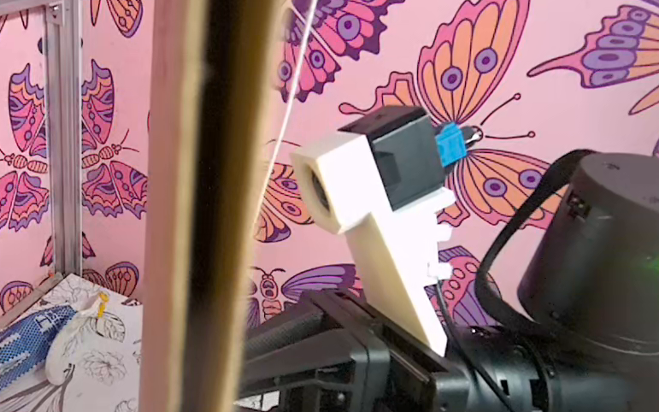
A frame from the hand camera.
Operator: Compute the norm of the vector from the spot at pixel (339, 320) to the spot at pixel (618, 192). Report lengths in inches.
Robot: I get 4.2 inches.
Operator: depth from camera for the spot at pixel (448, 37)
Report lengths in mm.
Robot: Depth: 642 millimetres.
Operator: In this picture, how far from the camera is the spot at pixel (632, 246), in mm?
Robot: Roughly 244 millimetres.
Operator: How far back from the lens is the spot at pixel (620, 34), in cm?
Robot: About 61.3 centimetres.
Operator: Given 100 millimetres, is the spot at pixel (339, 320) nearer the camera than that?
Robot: no
